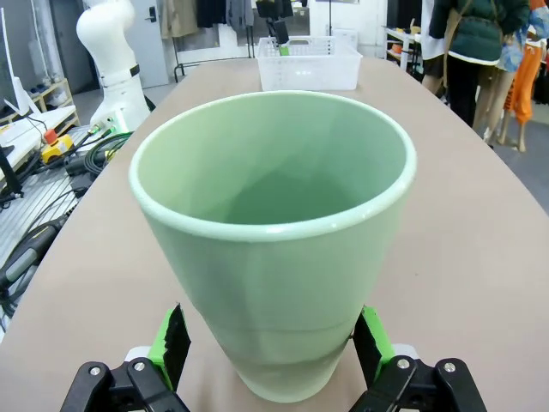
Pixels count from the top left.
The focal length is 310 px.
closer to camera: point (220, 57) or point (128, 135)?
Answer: It looks like point (128, 135) is nearer.
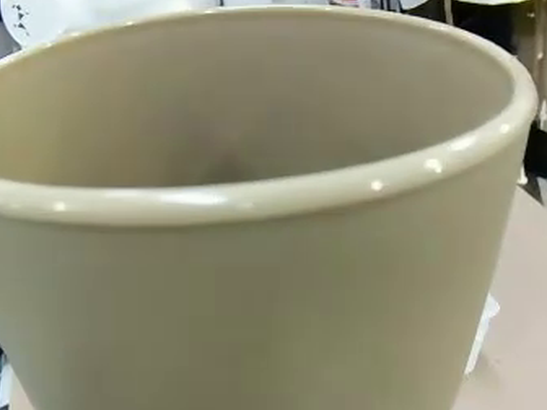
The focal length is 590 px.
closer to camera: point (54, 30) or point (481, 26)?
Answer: It looks like point (54, 30) is nearer.
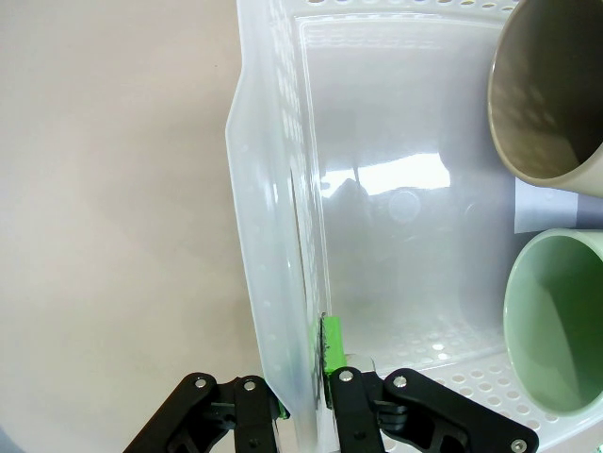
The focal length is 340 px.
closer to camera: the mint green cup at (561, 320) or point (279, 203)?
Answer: It looks like point (279, 203) is nearer.
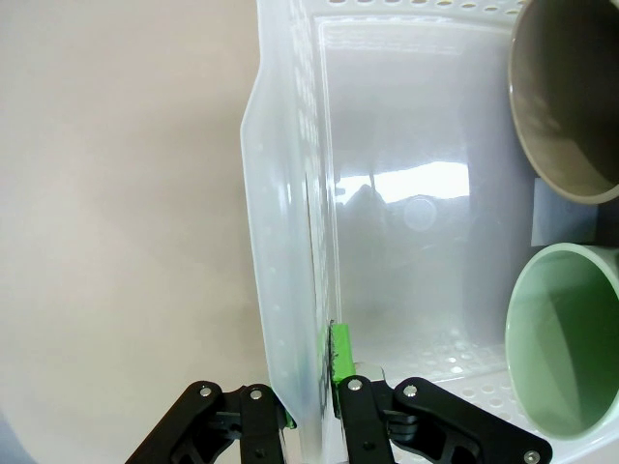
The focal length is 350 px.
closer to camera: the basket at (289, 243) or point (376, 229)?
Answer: It looks like the basket at (289, 243) is nearer.
